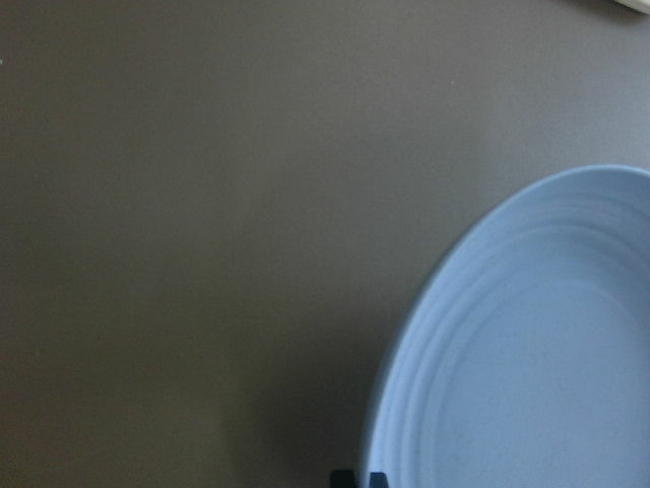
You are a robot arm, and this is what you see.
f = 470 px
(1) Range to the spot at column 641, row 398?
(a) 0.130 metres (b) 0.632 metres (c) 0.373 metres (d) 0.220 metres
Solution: (d)
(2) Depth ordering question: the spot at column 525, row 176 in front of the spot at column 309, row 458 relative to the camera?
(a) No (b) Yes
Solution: (a)
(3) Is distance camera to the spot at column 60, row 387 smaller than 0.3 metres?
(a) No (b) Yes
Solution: (b)
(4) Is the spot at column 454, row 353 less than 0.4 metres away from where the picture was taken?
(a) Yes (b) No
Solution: (a)
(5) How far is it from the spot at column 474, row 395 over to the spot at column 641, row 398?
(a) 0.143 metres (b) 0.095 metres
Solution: (b)
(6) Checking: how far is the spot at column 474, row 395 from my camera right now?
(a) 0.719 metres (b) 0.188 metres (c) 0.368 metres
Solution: (b)
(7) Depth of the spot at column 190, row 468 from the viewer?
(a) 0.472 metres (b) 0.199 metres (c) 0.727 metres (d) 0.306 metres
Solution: (b)
